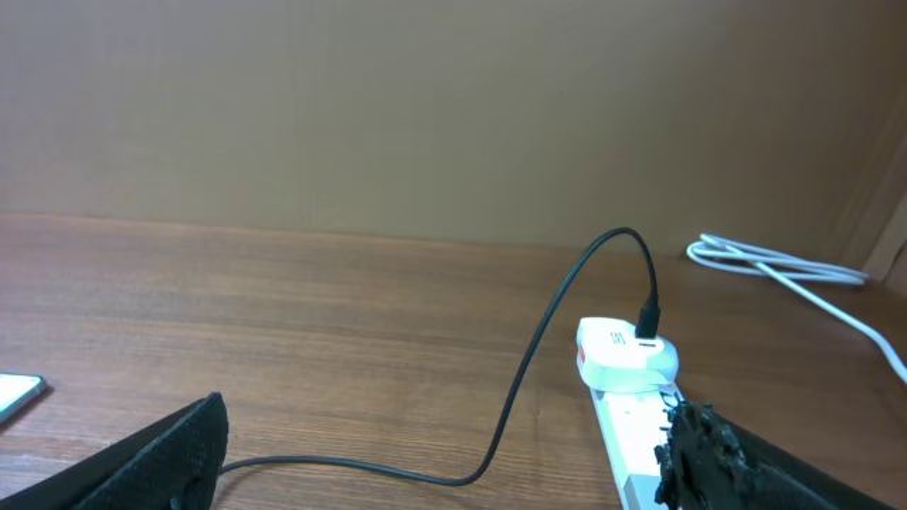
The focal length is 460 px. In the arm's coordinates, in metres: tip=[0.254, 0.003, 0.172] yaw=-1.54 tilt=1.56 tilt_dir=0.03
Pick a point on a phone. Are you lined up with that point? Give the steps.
Phone: pixel (20, 387)
Where the gripper would land, going straight down: below the image
Error right in the image ~ -0.304 m
Error up in the image ~ 0.185 m
Image right, in the arm's axes = (cos(yaw), sin(yaw)) = (cos(-1.54), sin(-1.54)) = (0.031, -1.000)
Image up, in the arm's axes = (-sin(yaw), cos(yaw)) = (1.000, 0.031)
Move = error right * image right + error up * image up = -0.304 * (0.031, -1.000) + 0.185 * (1.000, 0.031) = (0.176, 0.310) m
Goal = tip + move = (0.254, 0.003) + (0.176, 0.310) = (0.430, 0.313) m
Length of the move = sqrt(0.176**2 + 0.310**2) = 0.356 m
Lined up (within 0.02 m)? 0.356 >= 0.02, so no
